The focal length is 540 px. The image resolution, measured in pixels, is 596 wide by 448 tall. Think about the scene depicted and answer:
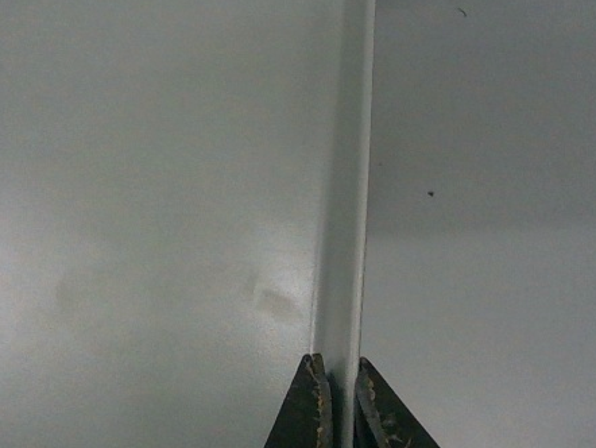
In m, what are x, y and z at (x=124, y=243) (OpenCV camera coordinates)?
(-0.038, 0.004, 0.119)

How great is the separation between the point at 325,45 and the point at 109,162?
60 mm

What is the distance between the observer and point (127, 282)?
0.115m

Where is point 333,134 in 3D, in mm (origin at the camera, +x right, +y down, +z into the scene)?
(8, -20, 127)

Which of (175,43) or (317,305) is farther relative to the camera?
(175,43)

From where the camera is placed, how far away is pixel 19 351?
112 mm

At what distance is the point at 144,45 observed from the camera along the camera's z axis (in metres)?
0.144

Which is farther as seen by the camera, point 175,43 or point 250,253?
point 175,43

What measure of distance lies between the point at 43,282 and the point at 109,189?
0.026 meters

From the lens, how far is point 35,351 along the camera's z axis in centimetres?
11.1

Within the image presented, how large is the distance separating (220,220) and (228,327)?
0.079 ft

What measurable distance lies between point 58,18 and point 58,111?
0.032 m

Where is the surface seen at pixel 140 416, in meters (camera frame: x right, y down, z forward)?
(-0.030, 0.037, 0.103)

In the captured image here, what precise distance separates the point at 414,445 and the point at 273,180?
0.066 metres

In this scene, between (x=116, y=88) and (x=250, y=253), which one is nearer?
(x=250, y=253)

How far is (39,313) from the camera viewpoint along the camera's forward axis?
11.5 cm

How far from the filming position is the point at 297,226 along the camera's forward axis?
0.115m

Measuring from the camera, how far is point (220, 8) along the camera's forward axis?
145mm

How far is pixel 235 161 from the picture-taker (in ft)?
0.409

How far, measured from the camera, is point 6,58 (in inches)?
5.82

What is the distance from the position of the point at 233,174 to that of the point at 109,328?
0.043 metres
